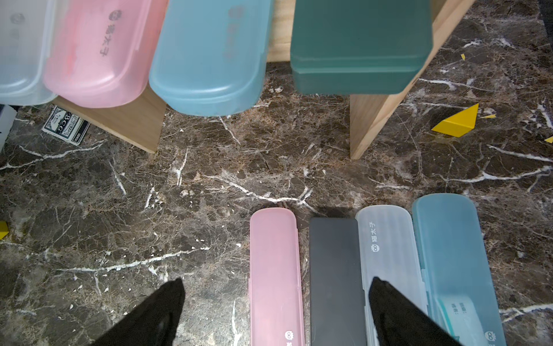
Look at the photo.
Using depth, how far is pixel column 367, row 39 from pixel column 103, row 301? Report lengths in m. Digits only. 0.490
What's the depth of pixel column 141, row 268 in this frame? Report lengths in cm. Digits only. 33.6
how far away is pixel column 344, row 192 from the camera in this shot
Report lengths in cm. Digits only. 31.6
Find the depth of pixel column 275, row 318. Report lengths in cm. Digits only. 28.6
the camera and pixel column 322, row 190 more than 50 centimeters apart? no
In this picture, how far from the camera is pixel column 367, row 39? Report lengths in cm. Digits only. 9.8
